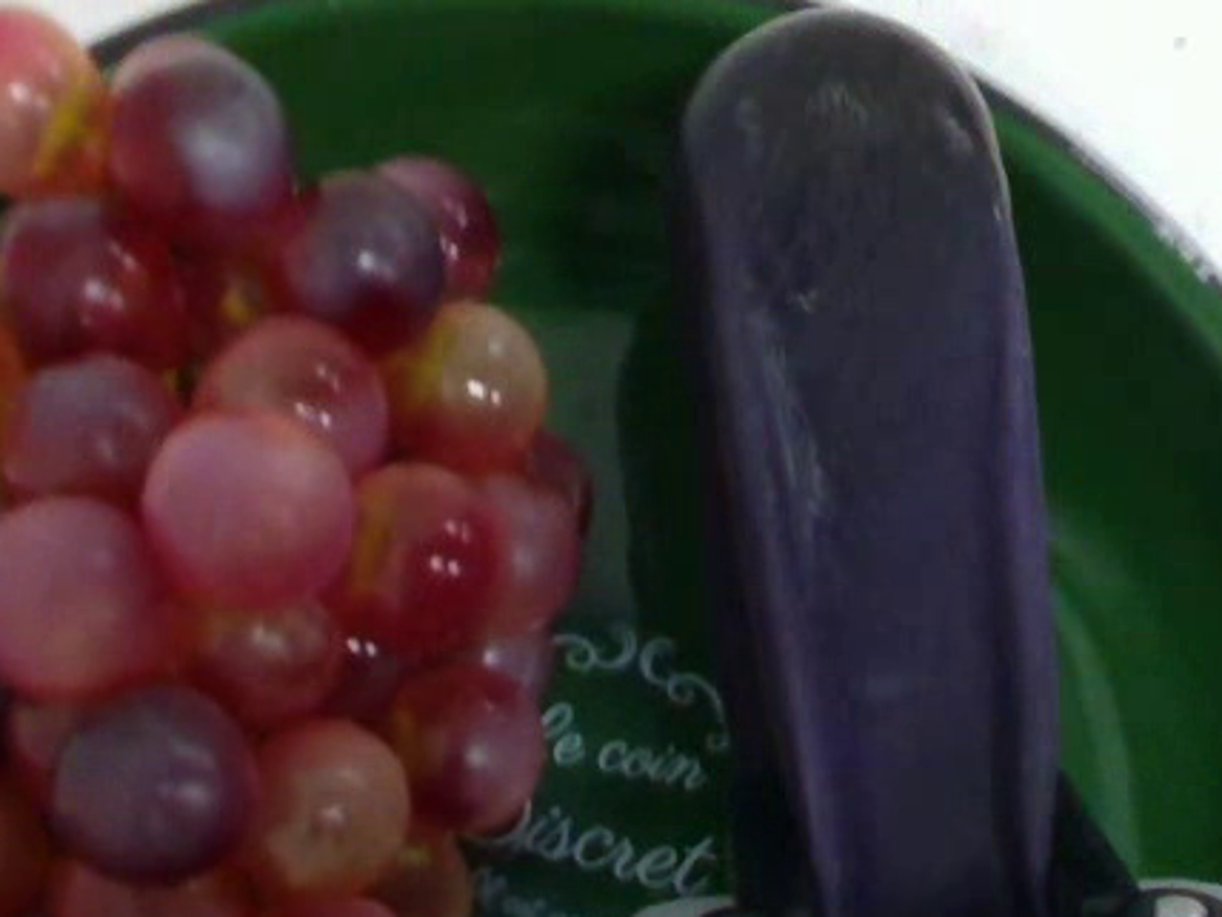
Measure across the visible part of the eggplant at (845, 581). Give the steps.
Actual size ≈ 3.4 cm
Edges: (719, 596), (1045, 560)
Size in the image = √((1045 − 719)² + (596 − 560)²) = 328 px
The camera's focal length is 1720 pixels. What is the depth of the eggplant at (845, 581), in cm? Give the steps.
Distance from the camera = focal length × actual size / size in the image = 1720 × 3.4 / 328 = 17.8 cm
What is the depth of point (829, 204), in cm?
17.6
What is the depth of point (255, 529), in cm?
17.0
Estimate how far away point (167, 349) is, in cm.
19.8
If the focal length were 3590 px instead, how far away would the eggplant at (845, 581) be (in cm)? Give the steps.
Distance from the camera = focal length × actual size / size in the image = 3590 × 3.4 / 328 = 37.2 cm
